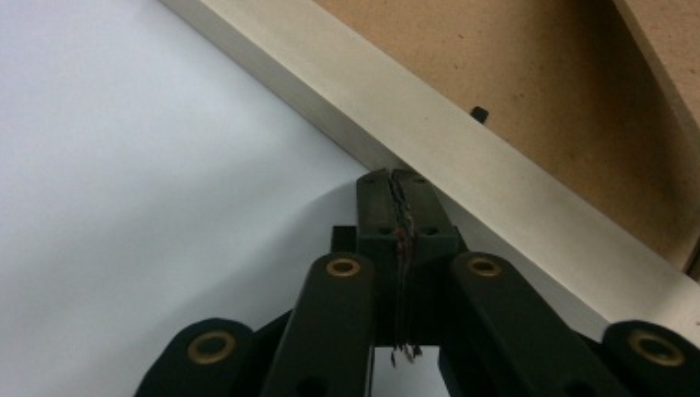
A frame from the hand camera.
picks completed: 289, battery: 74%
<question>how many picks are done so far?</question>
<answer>289 picks have been completed.</answer>
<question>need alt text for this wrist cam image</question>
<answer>A closed black robot gripper next to the pale edge of a frame or tray with a brown base, over a white surface.</answer>
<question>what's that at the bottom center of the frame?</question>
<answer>It's a black two-jaw gripper with its jaws closed together.</answer>
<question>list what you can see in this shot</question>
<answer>A black gripper, a pale straight-edged bar or frame side, a brown board, a small dark piece and a white surface.</answer>
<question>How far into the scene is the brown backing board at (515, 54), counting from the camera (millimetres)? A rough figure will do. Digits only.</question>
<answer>173</answer>
